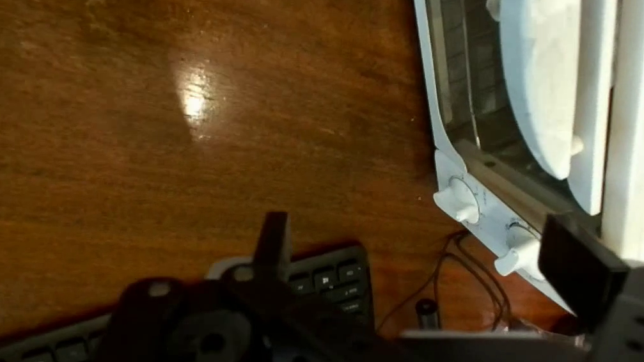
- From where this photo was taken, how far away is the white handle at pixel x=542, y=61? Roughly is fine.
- About 8 in.
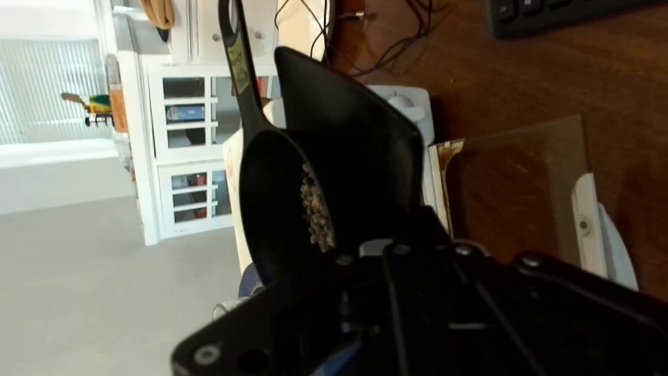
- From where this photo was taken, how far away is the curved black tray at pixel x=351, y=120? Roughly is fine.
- About 7 in.
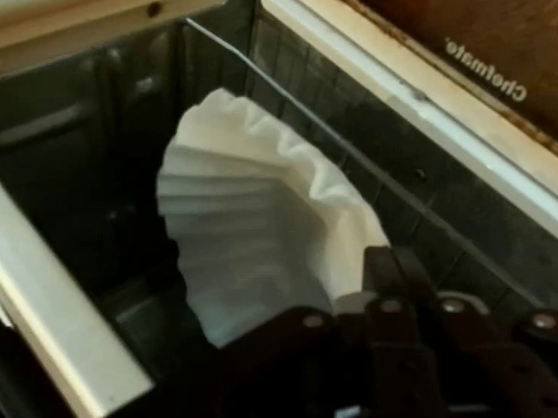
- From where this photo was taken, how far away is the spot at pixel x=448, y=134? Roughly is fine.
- About 9 in.
